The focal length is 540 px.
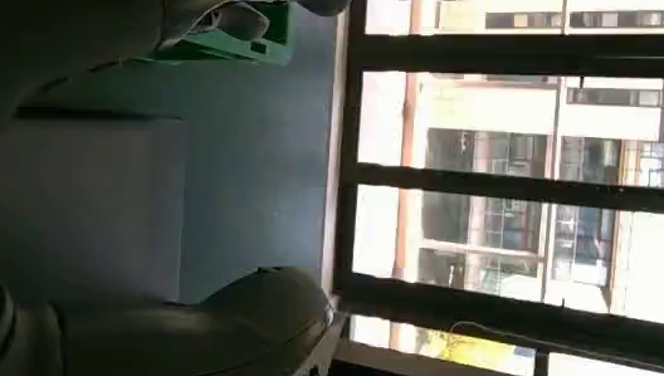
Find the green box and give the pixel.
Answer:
(257, 47)

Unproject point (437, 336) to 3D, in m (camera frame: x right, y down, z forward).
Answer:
(0.399, 0.561, 2.088)

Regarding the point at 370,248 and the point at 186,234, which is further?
the point at 370,248

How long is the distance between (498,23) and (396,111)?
494mm

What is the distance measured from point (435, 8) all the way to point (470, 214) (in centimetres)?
79.2

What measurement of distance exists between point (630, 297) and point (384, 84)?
1151mm

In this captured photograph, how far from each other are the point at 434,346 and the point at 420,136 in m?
0.802

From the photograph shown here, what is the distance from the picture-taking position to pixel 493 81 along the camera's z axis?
6.384ft

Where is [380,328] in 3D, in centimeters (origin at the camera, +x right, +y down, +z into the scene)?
(19.1, 55.1, 216.7)

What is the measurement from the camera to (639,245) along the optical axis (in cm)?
182.5

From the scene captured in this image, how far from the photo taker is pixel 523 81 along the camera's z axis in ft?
6.262

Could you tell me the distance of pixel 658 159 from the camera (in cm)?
176.9

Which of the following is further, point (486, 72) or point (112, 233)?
point (486, 72)

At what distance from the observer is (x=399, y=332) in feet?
7.020

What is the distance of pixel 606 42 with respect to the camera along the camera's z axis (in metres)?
1.769

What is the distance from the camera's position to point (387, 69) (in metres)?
2.066

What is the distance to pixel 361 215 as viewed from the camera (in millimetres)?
2185
